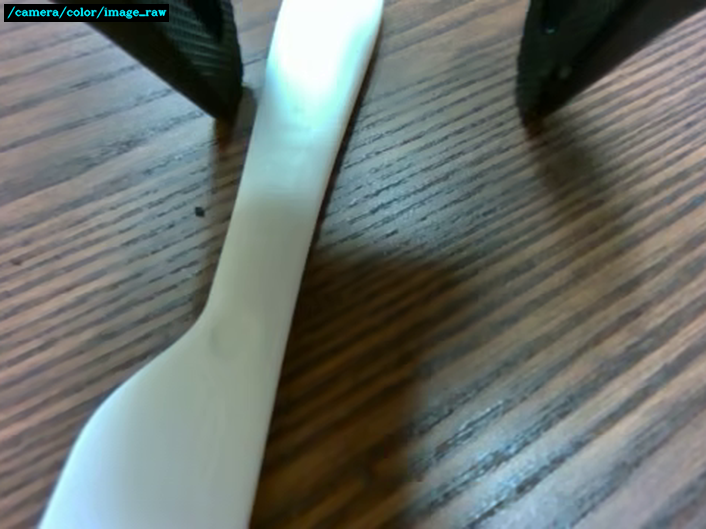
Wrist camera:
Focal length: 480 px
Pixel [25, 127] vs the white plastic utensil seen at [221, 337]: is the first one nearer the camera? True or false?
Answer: False.
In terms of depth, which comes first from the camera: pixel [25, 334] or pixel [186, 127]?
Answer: pixel [25, 334]
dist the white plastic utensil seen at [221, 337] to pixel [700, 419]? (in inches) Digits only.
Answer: 2.6
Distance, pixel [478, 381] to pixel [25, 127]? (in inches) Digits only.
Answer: 3.8
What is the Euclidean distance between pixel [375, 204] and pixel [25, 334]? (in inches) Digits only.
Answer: 2.2
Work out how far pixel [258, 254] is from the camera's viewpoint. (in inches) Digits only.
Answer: 3.0
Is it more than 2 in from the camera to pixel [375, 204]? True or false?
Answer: True.
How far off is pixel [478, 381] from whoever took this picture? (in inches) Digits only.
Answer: 2.5
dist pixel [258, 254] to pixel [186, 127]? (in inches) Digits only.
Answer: 1.4
